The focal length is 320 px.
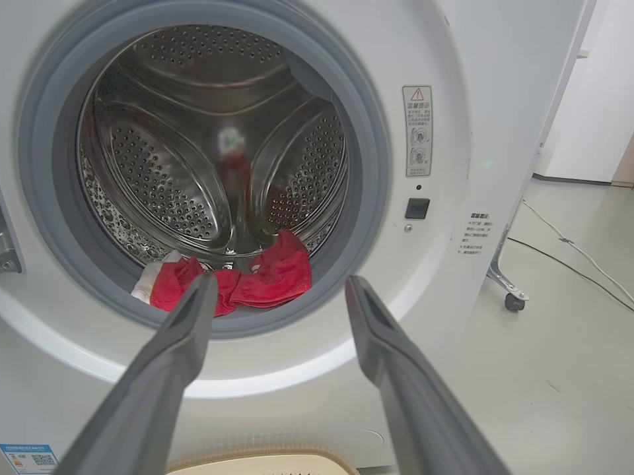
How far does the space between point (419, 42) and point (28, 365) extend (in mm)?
486

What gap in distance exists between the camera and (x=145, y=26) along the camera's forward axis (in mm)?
235

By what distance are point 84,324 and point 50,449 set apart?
0.22 m

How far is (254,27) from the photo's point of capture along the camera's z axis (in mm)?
256

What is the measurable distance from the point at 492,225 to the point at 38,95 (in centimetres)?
42.4

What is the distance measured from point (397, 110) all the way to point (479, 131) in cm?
7.3

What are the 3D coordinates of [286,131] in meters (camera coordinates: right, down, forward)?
(-0.059, -0.201, 0.615)

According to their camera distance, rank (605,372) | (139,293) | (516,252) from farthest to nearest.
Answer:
(516,252)
(605,372)
(139,293)

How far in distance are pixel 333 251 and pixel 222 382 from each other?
0.677ft

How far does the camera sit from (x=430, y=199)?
0.33 meters

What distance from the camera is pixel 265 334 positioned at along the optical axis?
36.7 centimetres

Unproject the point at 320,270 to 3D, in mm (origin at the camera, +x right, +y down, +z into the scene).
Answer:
(4, 37, 357)

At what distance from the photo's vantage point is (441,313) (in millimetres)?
384

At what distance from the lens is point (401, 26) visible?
0.26 m

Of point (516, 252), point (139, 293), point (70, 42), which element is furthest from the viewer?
point (516, 252)

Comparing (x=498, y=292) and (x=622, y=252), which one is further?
(x=622, y=252)

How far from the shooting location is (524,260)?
1.40 m

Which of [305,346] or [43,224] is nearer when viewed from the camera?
[43,224]

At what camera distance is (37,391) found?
1.045 feet

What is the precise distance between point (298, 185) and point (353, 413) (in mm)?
427

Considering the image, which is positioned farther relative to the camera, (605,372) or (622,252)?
(622,252)

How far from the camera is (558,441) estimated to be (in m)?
0.64

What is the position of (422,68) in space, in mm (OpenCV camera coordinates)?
(87, -139, 276)
